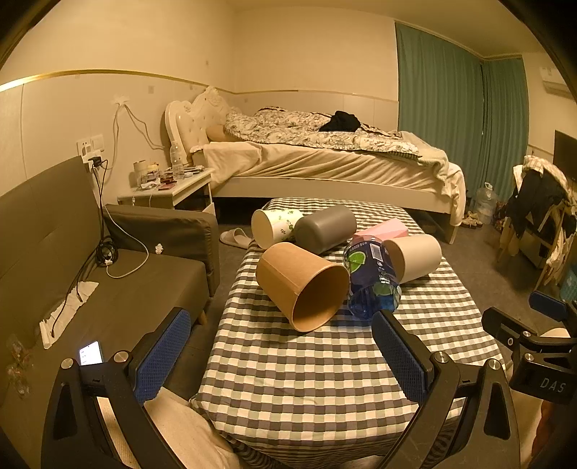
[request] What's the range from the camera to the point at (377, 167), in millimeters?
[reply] Its depth is about 1222 millimeters.
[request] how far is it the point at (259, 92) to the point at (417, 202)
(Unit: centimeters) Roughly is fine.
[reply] It comes to 227 centimeters.
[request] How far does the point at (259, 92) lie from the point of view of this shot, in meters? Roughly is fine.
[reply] Around 2.30 meters.
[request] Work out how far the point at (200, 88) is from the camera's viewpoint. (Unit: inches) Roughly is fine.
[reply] It's about 60 inches away.
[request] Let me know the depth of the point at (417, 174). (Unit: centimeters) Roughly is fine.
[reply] Its depth is about 119 centimeters.
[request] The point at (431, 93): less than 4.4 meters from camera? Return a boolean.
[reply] True
